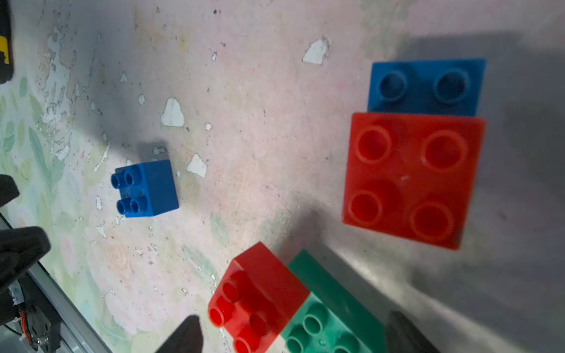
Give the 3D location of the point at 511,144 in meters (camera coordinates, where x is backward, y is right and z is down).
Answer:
(-0.086, 0.079, -0.010)

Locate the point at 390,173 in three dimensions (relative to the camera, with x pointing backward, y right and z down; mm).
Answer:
(-70, 30, -1)

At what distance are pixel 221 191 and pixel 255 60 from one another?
0.072 m

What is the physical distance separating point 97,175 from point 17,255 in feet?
0.368

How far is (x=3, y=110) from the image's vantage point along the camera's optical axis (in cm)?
30.8

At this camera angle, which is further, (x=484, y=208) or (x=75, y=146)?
(x=75, y=146)

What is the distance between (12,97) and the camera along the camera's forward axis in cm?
29.1

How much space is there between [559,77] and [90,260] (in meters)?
0.346

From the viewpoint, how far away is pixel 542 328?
90mm

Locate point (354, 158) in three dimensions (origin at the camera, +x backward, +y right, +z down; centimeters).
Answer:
(-7.4, 2.1, -0.5)

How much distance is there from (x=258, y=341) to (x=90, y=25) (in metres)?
0.238

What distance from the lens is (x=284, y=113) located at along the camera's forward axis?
5.01 inches

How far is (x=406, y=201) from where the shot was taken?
69 millimetres

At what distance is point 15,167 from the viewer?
1.042 feet

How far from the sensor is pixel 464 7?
0.087 metres

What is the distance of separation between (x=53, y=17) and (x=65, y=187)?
0.475 ft

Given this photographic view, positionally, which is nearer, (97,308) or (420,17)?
(420,17)

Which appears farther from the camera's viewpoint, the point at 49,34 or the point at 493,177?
the point at 49,34

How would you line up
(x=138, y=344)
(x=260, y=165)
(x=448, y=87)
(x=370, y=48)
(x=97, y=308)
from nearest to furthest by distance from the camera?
(x=448, y=87), (x=370, y=48), (x=260, y=165), (x=138, y=344), (x=97, y=308)

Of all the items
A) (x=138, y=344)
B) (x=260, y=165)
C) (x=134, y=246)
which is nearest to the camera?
(x=260, y=165)

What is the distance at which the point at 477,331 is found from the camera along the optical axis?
0.100 meters

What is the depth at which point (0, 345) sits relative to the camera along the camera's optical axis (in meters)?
0.486
